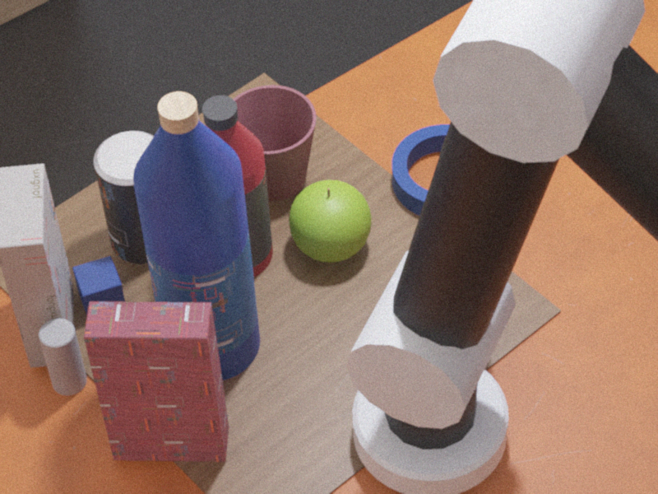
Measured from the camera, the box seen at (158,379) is 1.39 m away.
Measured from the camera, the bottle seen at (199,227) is 1.37 m away.
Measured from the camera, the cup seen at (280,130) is 1.68 m away.
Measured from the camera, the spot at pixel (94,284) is 1.57 m away.
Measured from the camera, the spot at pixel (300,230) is 1.58 m away.
